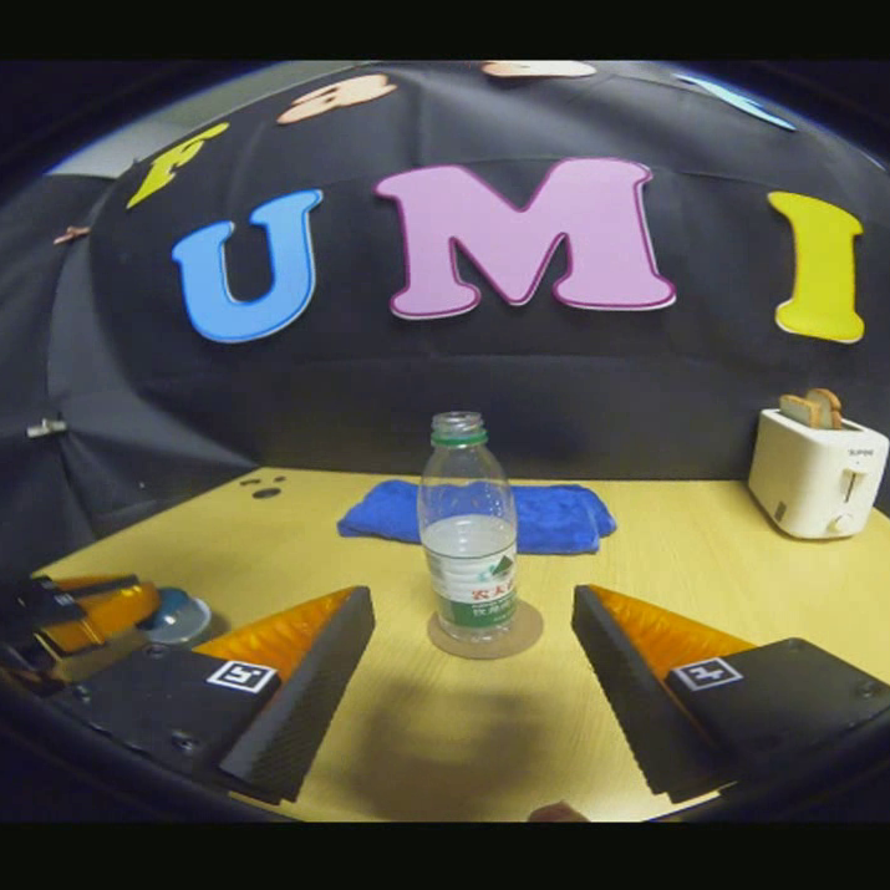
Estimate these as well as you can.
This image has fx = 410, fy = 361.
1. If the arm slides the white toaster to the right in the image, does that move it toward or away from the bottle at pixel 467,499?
away from
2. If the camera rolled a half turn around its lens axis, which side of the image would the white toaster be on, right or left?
left
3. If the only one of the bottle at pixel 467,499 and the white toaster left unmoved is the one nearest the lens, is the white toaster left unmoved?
no
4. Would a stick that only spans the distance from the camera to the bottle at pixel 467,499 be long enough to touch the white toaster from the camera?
no
